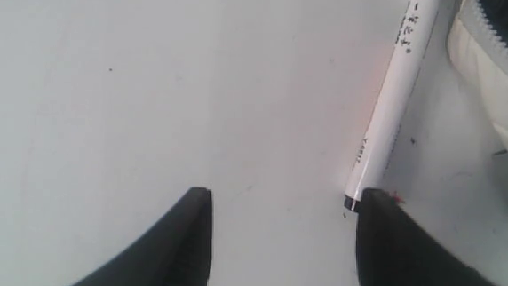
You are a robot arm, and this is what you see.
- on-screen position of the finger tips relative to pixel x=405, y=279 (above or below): above
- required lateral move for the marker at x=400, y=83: right
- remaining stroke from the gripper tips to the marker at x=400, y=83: 0.076 metres
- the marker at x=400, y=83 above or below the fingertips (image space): above
